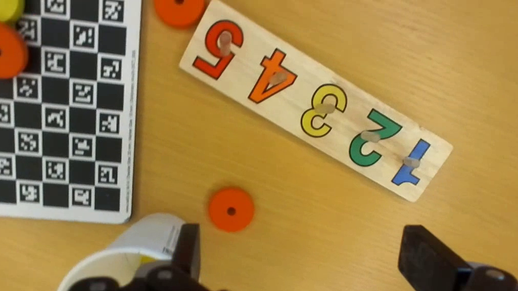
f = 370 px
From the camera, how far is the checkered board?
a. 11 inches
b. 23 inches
a. 11 inches
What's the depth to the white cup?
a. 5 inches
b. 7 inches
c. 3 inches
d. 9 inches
d. 9 inches
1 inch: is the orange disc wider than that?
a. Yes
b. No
a. Yes
